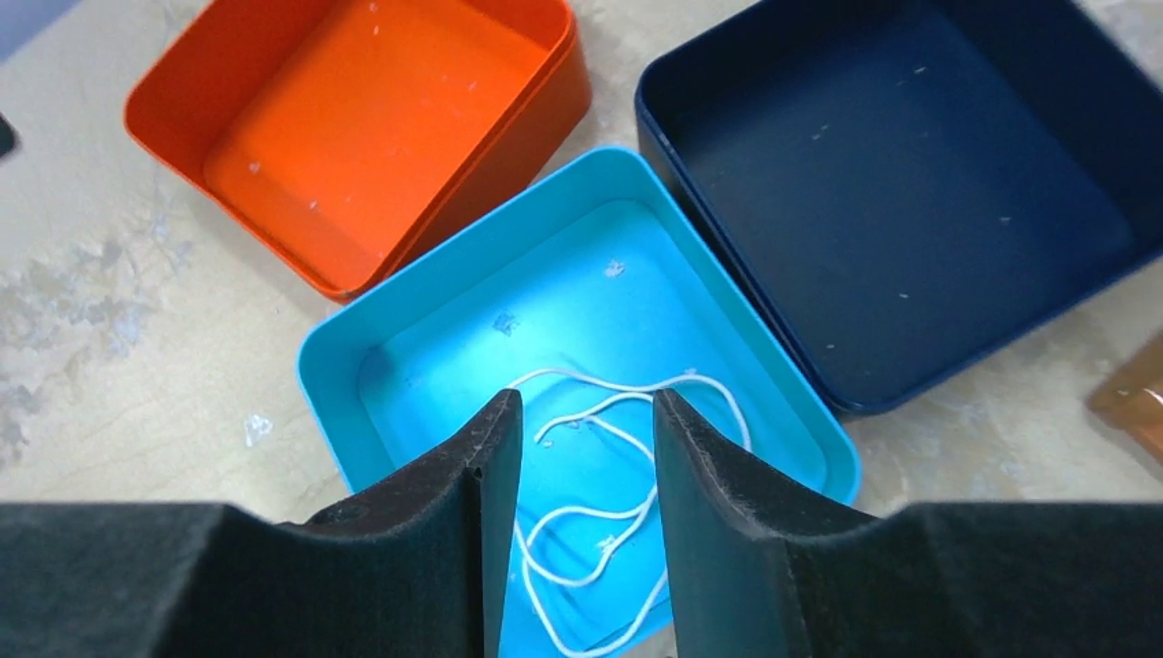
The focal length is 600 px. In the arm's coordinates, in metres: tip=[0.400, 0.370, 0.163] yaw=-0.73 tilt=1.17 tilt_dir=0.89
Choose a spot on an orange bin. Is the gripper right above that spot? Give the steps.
Orange bin: pixel (361, 117)
Spot straight below the gripper: (628, 449)
Offset right in the picture ≈ -0.156 m
Offset up in the picture ≈ 0.196 m
Picture right, in the arm's axes = (cos(yaw), sin(yaw)) = (cos(-0.73), sin(-0.73)) = (0.745, -0.667)
Picture up, in the arm's axes = (-sin(yaw), cos(yaw)) = (0.667, 0.745)
Move = offset right * picture right + offset up * picture up = -0.156 * (0.745, -0.667) + 0.196 * (0.667, 0.745) = (0.015, 0.250) m
New position = tip + move = (0.400, 0.370) + (0.015, 0.250) = (0.415, 0.620) m
Length of the move = sqrt(0.015^2 + 0.250^2) = 0.250 m
Lined up (within 0.02 m)? 0.250 >= 0.02, so no
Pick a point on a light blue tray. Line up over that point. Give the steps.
Light blue tray: pixel (579, 284)
Spot straight below the gripper: (628, 449)
Offset right in the picture ≈ -0.024 m
Offset up in the picture ≈ 0.084 m
Picture right, in the arm's axes = (cos(yaw), sin(yaw)) = (cos(-0.73), sin(-0.73)) = (0.745, -0.667)
Picture up, in the arm's axes = (-sin(yaw), cos(yaw)) = (0.667, 0.745)
Move = offset right * picture right + offset up * picture up = -0.024 * (0.745, -0.667) + 0.084 * (0.667, 0.745) = (0.038, 0.079) m
New position = tip + move = (0.400, 0.370) + (0.038, 0.079) = (0.438, 0.449) m
Length of the move = sqrt(0.038^2 + 0.079^2) = 0.088 m
Lined up before the move (within 0.02 m)? 0.088 >= 0.02, so no
